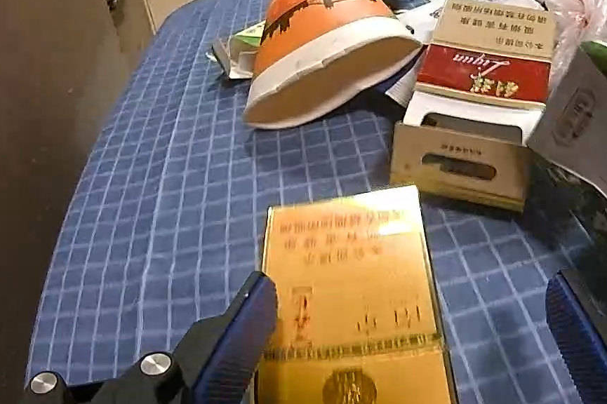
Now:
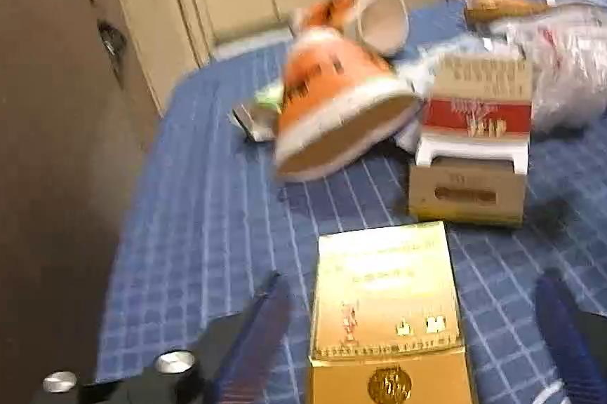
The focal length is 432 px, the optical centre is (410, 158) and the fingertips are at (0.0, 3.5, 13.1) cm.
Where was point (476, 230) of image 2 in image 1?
[468, 209]
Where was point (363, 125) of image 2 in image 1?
[350, 71]
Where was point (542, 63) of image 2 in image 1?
[567, 18]
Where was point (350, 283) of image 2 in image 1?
[305, 262]
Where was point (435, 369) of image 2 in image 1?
[405, 375]
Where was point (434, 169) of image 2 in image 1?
[425, 130]
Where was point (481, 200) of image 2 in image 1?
[477, 174]
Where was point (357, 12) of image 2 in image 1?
out of view
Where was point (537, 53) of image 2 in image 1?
[562, 7]
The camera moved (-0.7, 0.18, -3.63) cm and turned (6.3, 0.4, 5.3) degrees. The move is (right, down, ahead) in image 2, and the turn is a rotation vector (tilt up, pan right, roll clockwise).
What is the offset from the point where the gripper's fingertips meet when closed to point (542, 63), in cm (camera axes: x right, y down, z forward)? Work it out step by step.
In image 1: (567, 18)
Lens distortion: too large to triangulate
Estimated depth ≈ 23.8 cm
Right of the camera ≈ 7.7 cm
Down from the camera ≈ -5.6 cm
Offset = (right, down, depth) - fingertips = (7.7, -5.6, 23.8) - (0.0, 3.5, 13.1) = (7.7, -9.1, 10.7) cm
Would the fingertips close on that exact spot? no
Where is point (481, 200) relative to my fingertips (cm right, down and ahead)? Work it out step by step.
In image 1: (477, 174)
Lens distortion: too large to triangulate
Estimated depth ≈ 19.9 cm
Right of the camera = (x - centre x) · depth / focal length = (481 - 410) · 19.9 / 432 = 3.3 cm
Down from the camera = (y - centre y) · depth / focal length = (200 - 158) · 19.9 / 432 = 1.9 cm
Offset = (right, down, depth) - fingertips = (3.3, 1.9, 19.9) - (0.0, 3.5, 13.1) = (3.3, -1.6, 6.8) cm
Would the fingertips close on that exact spot? no
